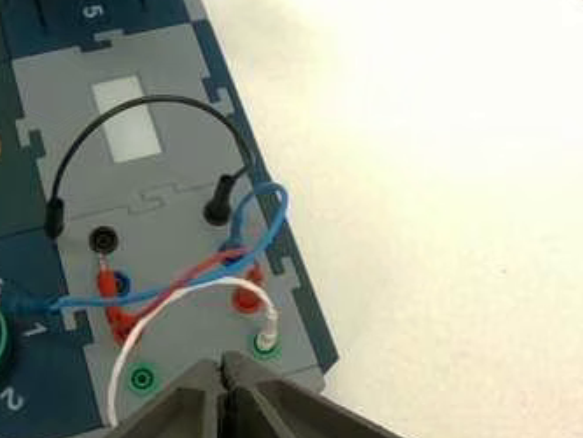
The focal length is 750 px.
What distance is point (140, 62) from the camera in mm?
390

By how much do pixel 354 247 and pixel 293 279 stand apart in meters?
0.112

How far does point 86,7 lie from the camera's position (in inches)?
15.68

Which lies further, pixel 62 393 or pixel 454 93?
pixel 454 93

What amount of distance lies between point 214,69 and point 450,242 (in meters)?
0.182

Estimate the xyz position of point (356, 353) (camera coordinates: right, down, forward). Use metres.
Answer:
(0.035, 0.076, 0.430)

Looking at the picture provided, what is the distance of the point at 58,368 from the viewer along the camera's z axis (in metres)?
0.313

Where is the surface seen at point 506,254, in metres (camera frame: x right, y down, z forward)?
(0.127, 0.022, 0.475)

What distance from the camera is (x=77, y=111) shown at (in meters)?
0.370

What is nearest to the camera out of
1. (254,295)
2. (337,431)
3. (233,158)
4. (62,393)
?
(337,431)

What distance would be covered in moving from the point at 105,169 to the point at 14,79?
0.071m

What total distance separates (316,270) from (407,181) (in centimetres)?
8.7

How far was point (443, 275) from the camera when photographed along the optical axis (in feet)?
1.514

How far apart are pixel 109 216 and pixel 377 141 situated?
20.9cm

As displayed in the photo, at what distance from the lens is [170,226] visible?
0.351 m

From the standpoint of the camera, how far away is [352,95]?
50.8cm

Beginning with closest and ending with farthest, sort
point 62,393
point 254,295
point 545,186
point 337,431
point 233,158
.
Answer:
point 337,431, point 62,393, point 254,295, point 233,158, point 545,186

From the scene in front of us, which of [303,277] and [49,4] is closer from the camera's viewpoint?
[303,277]

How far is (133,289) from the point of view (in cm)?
33.3

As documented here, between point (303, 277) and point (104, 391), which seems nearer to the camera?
point (104, 391)

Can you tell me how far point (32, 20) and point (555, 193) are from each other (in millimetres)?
336

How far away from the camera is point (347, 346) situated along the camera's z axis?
431 millimetres

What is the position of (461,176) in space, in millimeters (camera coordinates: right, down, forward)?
(104, -26, 495)
